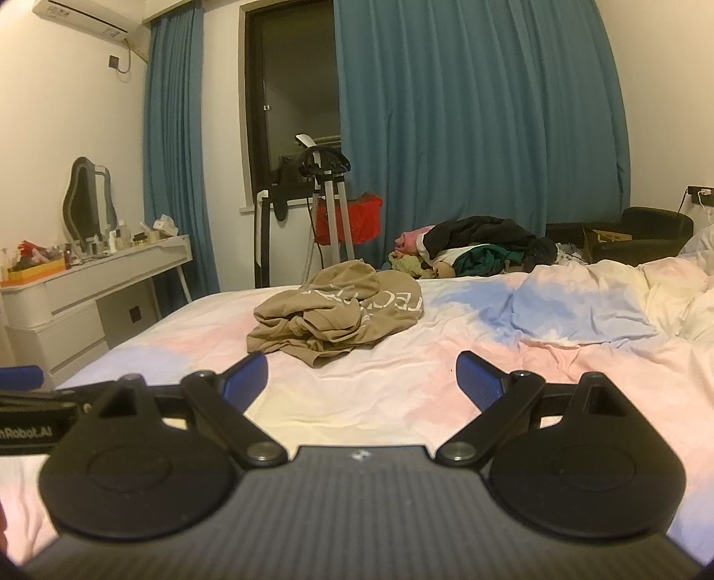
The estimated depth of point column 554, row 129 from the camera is 1.46 m.
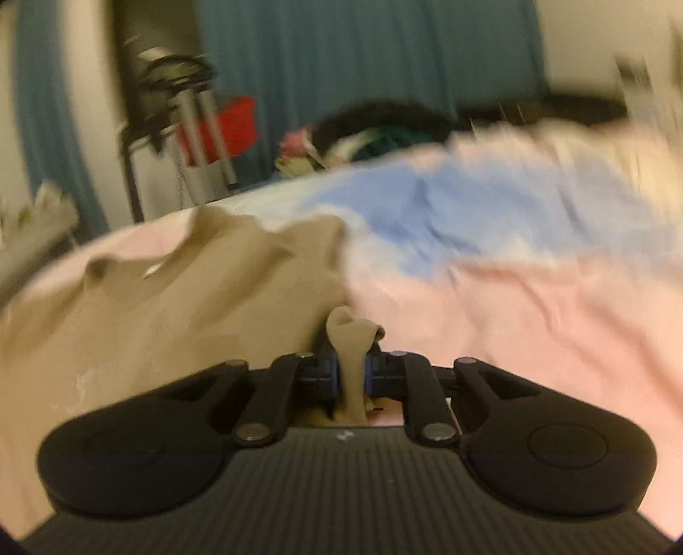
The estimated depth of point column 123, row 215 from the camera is 1.61 m.
